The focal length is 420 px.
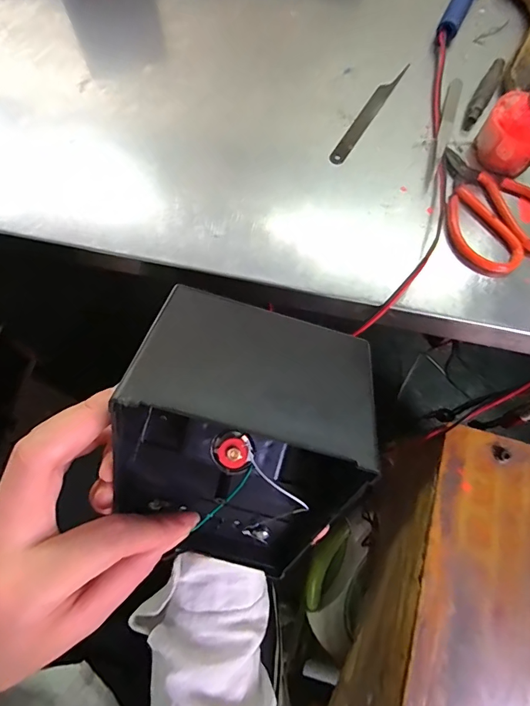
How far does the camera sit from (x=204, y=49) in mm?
667

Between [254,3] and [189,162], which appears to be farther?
[189,162]

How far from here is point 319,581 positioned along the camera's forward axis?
716 mm

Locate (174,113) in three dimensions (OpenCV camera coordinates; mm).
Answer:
(-157, -415, 722)

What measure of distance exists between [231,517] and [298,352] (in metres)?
0.123

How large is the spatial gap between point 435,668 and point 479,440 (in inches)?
7.29

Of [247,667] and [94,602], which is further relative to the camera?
[247,667]

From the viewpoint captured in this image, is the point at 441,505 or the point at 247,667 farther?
the point at 441,505

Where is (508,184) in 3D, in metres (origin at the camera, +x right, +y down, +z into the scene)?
(0.183, -0.127, 0.313)

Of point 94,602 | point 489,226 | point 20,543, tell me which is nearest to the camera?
point 20,543

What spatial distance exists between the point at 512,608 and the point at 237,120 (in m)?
0.781

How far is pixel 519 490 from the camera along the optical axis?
362mm

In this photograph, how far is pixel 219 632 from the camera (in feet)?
0.926

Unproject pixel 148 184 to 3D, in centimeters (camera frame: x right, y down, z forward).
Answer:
(-22.0, -32.0, 78.9)

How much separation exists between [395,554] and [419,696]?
12.3 centimetres

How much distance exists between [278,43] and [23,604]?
79.4 centimetres

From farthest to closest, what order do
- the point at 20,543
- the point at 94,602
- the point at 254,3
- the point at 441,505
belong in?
the point at 254,3 > the point at 441,505 > the point at 94,602 > the point at 20,543

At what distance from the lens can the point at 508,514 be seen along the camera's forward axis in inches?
14.05

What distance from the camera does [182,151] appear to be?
0.761 metres

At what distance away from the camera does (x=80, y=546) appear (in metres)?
0.174

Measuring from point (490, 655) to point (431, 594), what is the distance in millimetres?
61

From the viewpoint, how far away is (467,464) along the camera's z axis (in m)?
0.367

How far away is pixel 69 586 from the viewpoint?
0.171 meters
